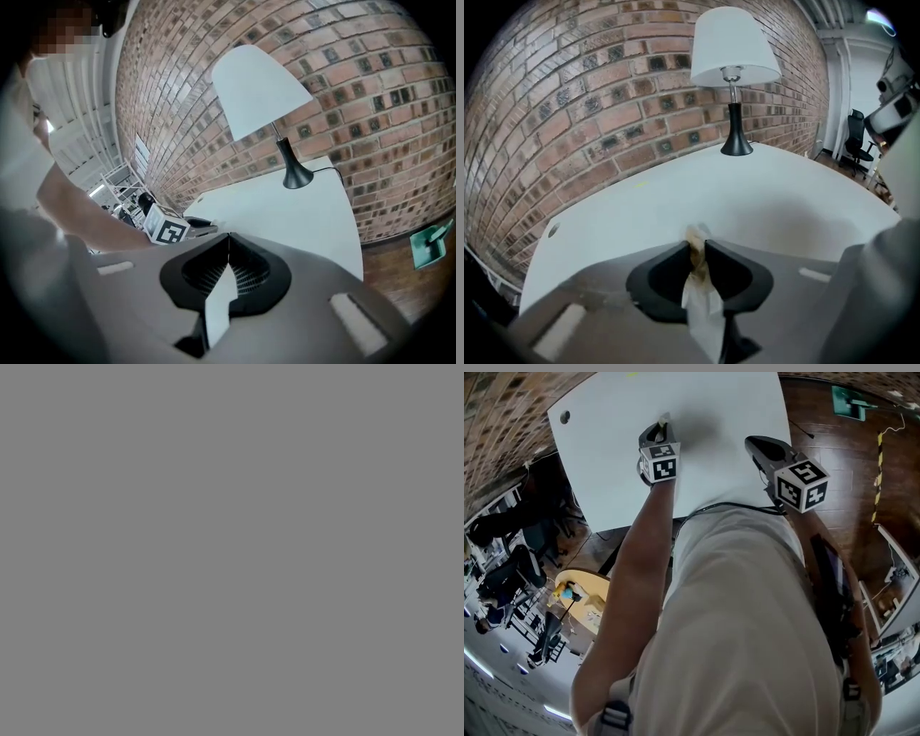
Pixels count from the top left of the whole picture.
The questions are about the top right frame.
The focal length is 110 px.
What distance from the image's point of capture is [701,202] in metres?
0.169

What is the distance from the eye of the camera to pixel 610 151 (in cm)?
26.2

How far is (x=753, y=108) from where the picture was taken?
1.290ft

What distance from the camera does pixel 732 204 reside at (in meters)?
0.152

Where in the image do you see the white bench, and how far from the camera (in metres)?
(785, 193), 0.143 metres

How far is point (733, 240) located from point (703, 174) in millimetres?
157

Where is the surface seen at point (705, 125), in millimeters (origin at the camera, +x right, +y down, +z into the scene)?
(46, -193, 349)

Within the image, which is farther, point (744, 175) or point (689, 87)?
point (689, 87)

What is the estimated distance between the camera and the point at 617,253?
115 millimetres

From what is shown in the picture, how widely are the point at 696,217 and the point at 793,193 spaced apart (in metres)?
0.162

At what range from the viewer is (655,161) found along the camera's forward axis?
33.1 centimetres

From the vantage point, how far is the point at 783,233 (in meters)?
0.097

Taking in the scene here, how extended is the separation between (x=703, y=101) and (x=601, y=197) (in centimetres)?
41.6

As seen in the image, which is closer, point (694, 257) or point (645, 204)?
point (694, 257)

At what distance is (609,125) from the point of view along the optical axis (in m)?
0.232

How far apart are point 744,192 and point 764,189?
34 millimetres

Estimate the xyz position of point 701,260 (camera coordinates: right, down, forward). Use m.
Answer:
(0.008, 0.077, 0.094)
